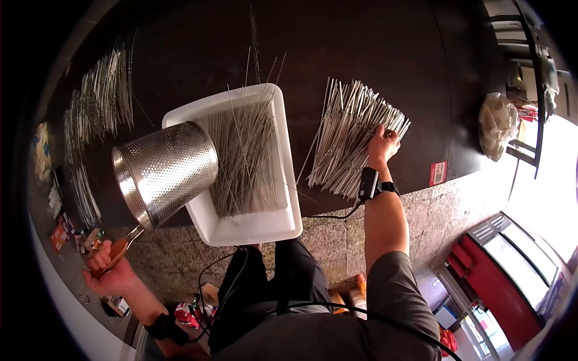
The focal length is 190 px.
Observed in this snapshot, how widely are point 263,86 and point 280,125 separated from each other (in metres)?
0.095

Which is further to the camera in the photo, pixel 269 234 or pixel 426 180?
pixel 426 180

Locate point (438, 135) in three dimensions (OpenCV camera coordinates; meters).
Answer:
(0.500, -0.177, 0.573)

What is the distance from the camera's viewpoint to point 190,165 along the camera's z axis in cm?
24.7

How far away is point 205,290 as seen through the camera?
1298mm

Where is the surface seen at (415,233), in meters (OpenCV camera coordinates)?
(0.975, 0.474, 1.444)

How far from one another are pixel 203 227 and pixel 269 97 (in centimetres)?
40.8

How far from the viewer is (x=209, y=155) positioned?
0.937 ft

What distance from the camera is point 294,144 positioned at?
0.550m

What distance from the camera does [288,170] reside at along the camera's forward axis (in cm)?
43.5

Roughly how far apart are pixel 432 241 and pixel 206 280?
7.303ft

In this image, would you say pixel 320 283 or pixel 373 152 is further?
pixel 320 283

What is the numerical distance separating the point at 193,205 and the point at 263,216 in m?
0.228

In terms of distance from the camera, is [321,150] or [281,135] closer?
[281,135]

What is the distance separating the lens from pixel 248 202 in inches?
22.43

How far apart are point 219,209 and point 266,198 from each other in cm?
16.5

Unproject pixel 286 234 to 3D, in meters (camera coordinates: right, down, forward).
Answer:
(-0.064, 0.152, 0.514)

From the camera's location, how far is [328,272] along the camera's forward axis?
1447 mm

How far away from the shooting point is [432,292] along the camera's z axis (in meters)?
2.260

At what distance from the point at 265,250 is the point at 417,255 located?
152.5cm

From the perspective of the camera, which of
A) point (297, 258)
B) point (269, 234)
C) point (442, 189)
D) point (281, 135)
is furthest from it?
point (442, 189)

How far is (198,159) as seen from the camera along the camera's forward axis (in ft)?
0.863

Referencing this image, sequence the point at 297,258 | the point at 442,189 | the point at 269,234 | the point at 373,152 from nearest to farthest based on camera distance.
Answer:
the point at 373,152, the point at 269,234, the point at 297,258, the point at 442,189
